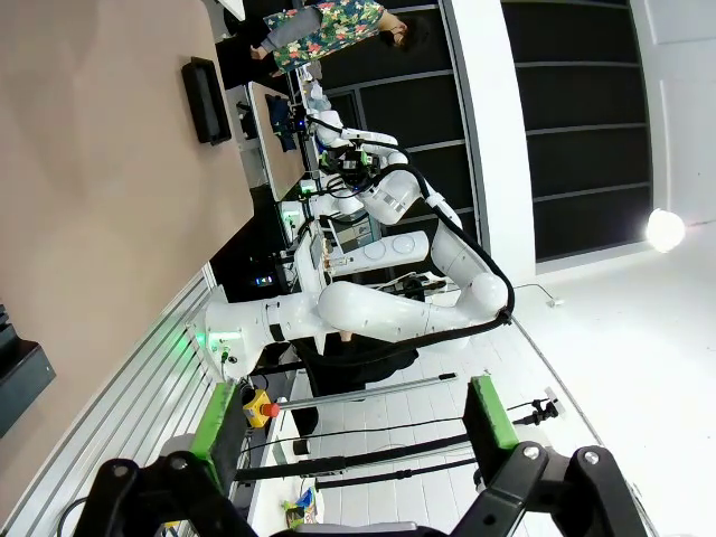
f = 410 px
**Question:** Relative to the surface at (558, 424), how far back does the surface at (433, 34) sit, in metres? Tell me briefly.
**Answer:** The gap is 1.48 meters.

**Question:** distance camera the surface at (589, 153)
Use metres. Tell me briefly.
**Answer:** 4.59 meters from the camera.

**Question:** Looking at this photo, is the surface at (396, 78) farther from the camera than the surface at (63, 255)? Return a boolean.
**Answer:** true

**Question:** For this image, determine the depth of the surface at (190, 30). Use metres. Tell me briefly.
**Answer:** Maybe 0.71 meters.

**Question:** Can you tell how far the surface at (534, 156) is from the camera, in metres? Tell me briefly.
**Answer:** Roughly 4.58 meters from the viewpoint.

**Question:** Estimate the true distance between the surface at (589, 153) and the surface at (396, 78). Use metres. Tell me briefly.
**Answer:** Roughly 2.71 meters.

